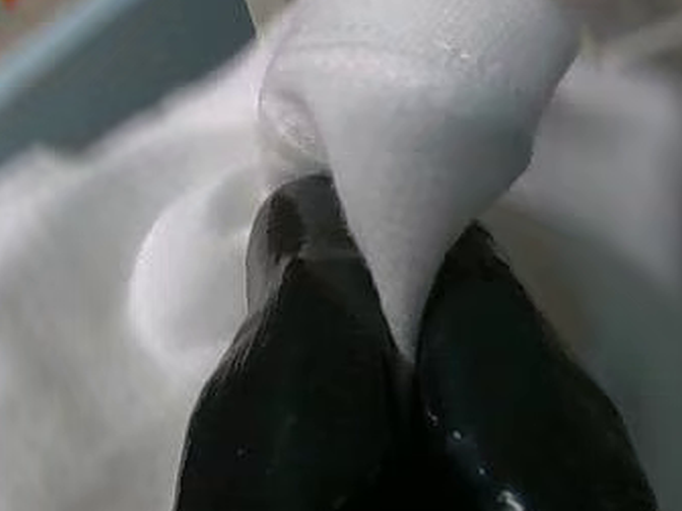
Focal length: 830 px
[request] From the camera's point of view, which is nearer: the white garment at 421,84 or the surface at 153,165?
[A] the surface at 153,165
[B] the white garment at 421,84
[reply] [B] the white garment at 421,84
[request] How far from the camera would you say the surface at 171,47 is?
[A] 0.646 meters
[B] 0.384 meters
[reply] [B] 0.384 meters
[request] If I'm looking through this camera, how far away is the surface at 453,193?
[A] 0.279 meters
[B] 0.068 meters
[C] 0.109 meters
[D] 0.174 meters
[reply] [B] 0.068 meters
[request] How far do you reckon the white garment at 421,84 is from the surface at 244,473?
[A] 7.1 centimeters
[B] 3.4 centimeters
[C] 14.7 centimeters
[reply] [B] 3.4 centimeters
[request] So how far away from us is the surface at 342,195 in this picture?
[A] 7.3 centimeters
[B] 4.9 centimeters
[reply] [A] 7.3 centimeters
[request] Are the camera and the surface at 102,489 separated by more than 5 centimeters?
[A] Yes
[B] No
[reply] [A] Yes
